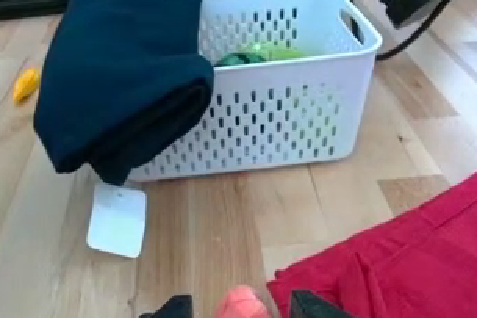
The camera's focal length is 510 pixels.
**Quick one: depth of the small white tag located at (114, 237)?**
About 12.6 in

**Find the true width of the small white tag located at (114, 237).**
About 1.3 in

